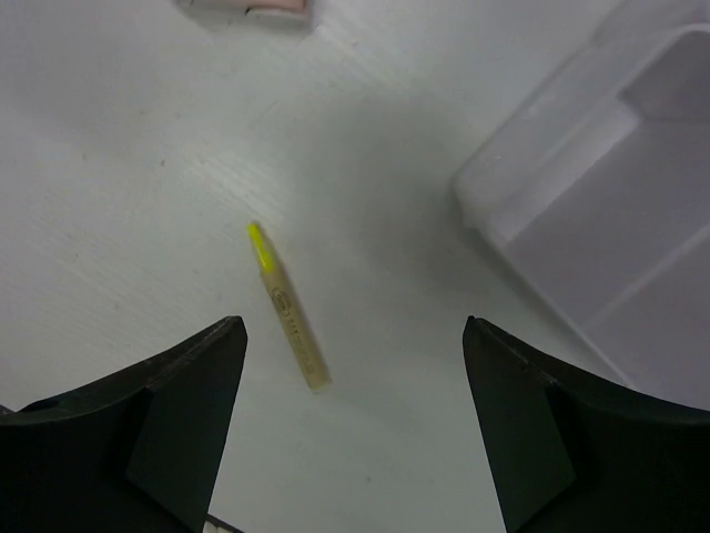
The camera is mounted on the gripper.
Depth-wise, pixel (x=544, y=398) or pixel (x=99, y=219): which comes first? Use a full sentence. Comparing how far pixel (x=544, y=398) and pixel (x=99, y=219) are from the camera, the nearer is pixel (x=544, y=398).
In this picture, how far from the camera is pixel (x=229, y=242)? Use a full sentence. Along the camera's viewing axis, pixel (x=229, y=242) is 9.1 inches out.
Of pixel (x=199, y=438) and pixel (x=87, y=365), which has the smaller depth? Use a full sentence. Of the two, pixel (x=199, y=438) and pixel (x=87, y=365), the one nearest the camera is pixel (x=199, y=438).
How far do you reckon pixel (x=229, y=242) is from pixel (x=99, y=219)? Use a full sentence. The vector from pixel (x=229, y=242) to pixel (x=99, y=219) has a length of 2.7 inches.
Measure the straight-line distance from pixel (x=413, y=385) to pixel (x=199, y=438). Use a full sentence. The straight-line distance between pixel (x=413, y=385) and pixel (x=199, y=438) is 6.9 inches.
I'm checking: pixel (x=413, y=385) further than 5 inches from the camera? (Y/N) Y.
Distance of pixel (x=419, y=335) from the lens? Use a full sentence. Pixel (x=419, y=335) appears at a camera distance of 9.9 inches.
